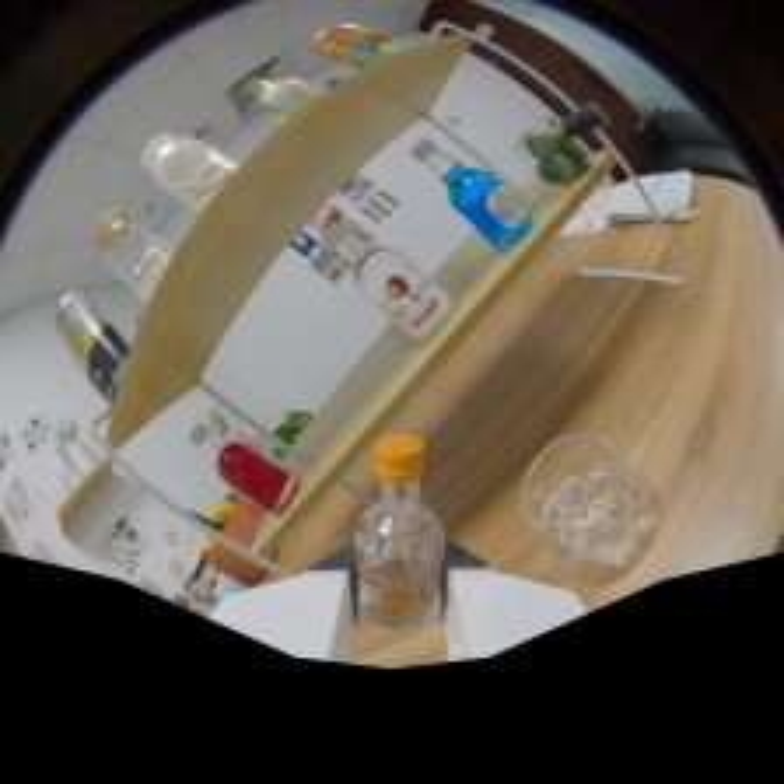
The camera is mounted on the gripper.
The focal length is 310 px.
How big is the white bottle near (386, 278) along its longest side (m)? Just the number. 0.064
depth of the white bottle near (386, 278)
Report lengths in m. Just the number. 0.177
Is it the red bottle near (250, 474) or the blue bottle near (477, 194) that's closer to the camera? blue bottle
